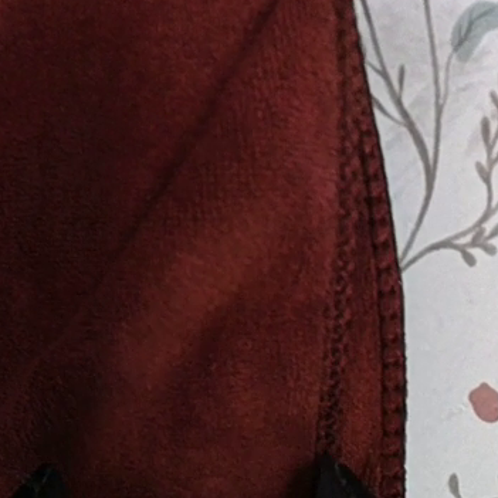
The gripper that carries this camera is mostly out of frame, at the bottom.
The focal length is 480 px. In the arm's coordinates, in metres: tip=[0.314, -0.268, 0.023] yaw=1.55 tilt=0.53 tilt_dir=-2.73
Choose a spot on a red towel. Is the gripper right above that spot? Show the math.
Red towel: pixel (121, 273)
Going straight down, the gripper lands at: (195, 484)
Error right in the picture: about -0.016 m
Error up in the picture: about 0.046 m
Picture right, in the arm's axes = (cos(yaw), sin(yaw)) = (cos(1.55), sin(1.55)) = (0.021, 1.000)
Picture up, in the arm's axes = (-sin(yaw), cos(yaw)) = (-1.000, 0.021)
Move = error right * picture right + error up * picture up = -0.016 * (0.021, 1.000) + 0.046 * (-1.000, 0.021) = (-0.046, -0.015) m
Goal = tip + move = (0.314, -0.268) + (-0.046, -0.015) = (0.268, -0.283) m
Distance to move = sqrt((-0.046)^2 + (-0.015)^2) = 0.048 m
Lined up (within 0.02 m)? 0.048 >= 0.02, so no
